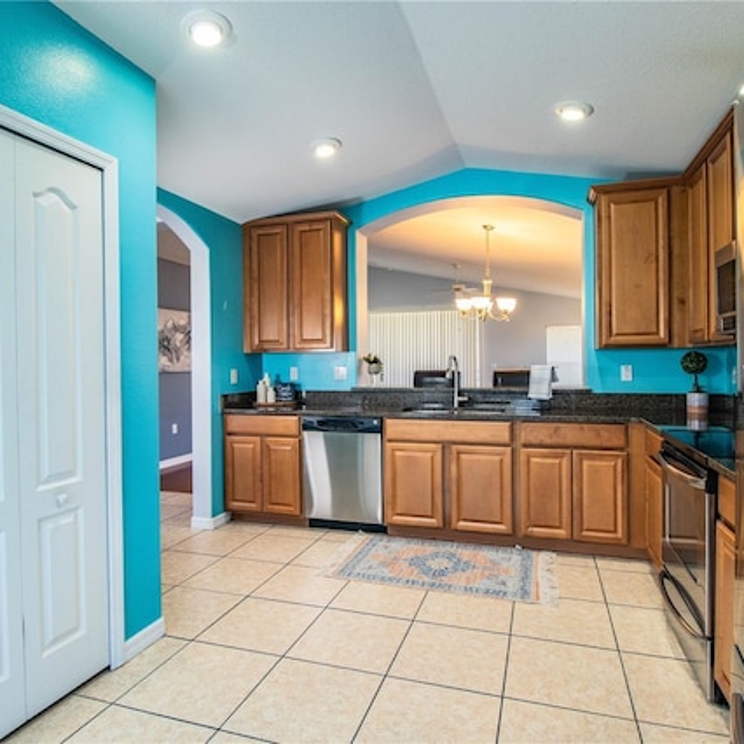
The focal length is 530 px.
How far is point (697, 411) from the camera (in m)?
3.07
